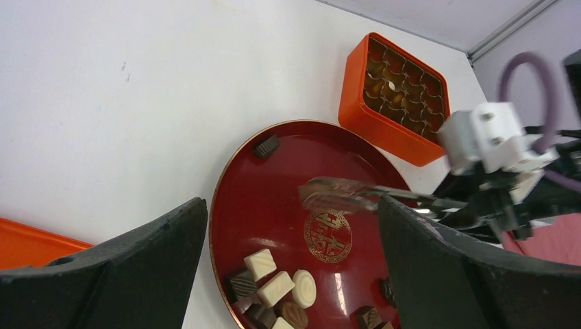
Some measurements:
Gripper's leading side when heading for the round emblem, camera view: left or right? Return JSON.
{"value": "right"}
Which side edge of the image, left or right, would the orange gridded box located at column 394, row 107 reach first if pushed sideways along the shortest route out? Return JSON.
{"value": "right"}
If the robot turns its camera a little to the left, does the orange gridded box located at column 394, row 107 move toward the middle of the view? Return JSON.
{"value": "no"}
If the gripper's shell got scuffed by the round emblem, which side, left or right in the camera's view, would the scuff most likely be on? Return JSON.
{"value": "right"}
